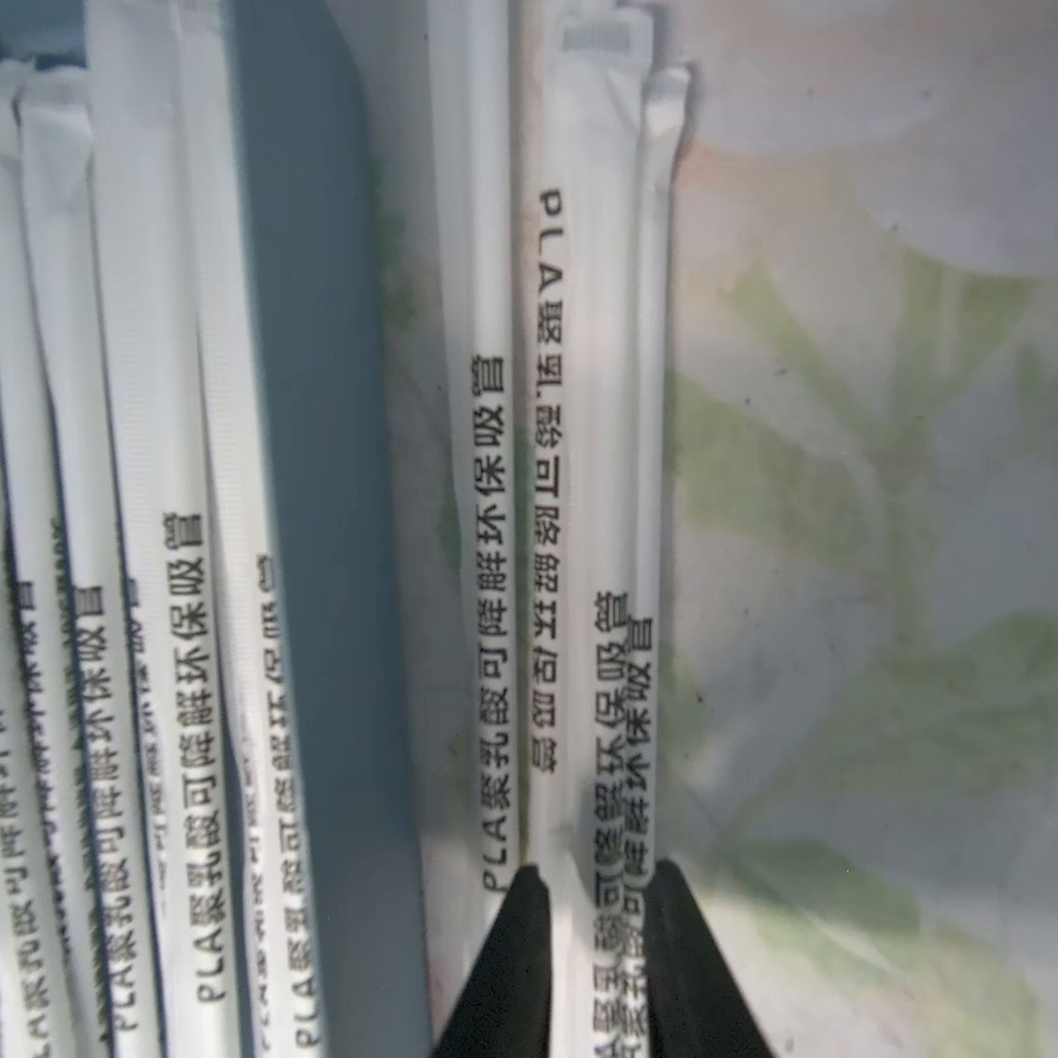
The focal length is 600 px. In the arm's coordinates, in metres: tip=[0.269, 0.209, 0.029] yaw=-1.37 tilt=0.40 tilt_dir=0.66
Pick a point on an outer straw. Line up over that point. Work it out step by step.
Outer straw: at (54, 97)
Where the gripper would land: (591, 835)
Gap right in the image ≈ -0.094 m
Gap up in the image ≈ 0.120 m
Image right, in the arm's axes = (cos(yaw), sin(yaw)) = (cos(-1.37), sin(-1.37)) = (0.199, -0.980)
Image up, in the arm's axes = (-sin(yaw), cos(yaw)) = (0.980, 0.199)
Move = gap right × image right + gap up × image up = -0.094 × (0.199, -0.980) + 0.120 × (0.980, 0.199) = (0.099, 0.116) m
New position = tip + move = (0.269, 0.209) + (0.099, 0.116) = (0.368, 0.325) m
Distance to move = √(0.099² + 0.116²) = 0.153 m
Lined up to begin with (within 0.02 m)? 0.153 ≥ 0.02, so no
